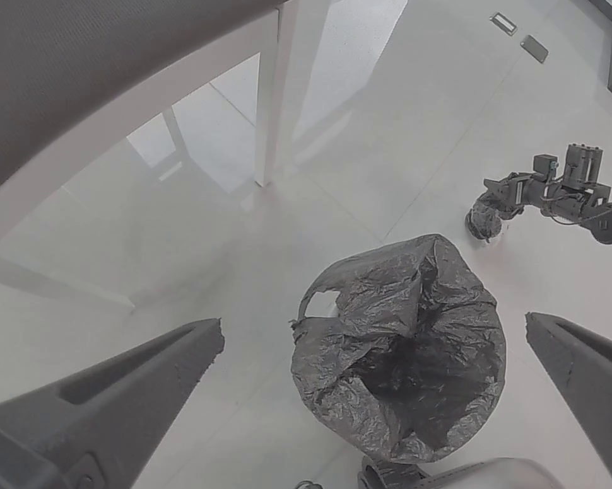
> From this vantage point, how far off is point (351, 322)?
~32.7 cm
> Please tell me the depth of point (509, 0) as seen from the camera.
~104.4 cm
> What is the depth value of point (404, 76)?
~76.9 cm
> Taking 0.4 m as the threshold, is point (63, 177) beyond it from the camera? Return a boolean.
false
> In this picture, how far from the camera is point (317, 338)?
~33.2 cm
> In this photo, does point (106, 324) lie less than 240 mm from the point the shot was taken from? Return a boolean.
false
